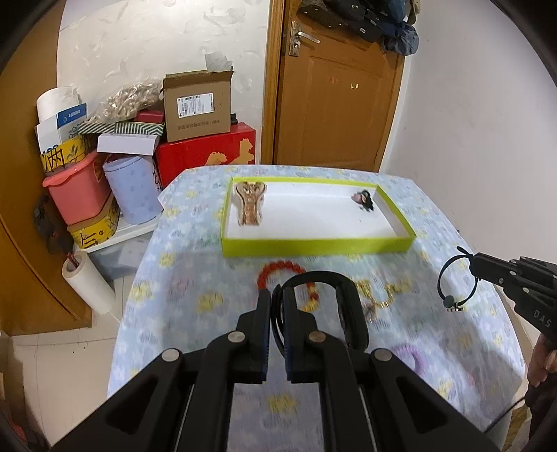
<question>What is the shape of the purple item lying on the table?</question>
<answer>It is shaped like a ring.</answer>
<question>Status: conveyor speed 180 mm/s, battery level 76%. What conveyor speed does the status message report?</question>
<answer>180 mm/s</answer>
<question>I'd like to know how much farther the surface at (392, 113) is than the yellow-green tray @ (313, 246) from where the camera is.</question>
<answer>0.838 m</answer>
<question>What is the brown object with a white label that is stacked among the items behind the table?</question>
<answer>It is a cardboard box.</answer>
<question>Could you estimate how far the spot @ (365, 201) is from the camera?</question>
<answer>0.363 m</answer>
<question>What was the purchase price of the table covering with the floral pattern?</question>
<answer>The price cannot be determined from the photo.</answer>
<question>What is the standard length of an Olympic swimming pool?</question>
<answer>50 metres</answer>
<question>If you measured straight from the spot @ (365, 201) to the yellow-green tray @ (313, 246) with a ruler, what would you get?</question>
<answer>0.172 m</answer>
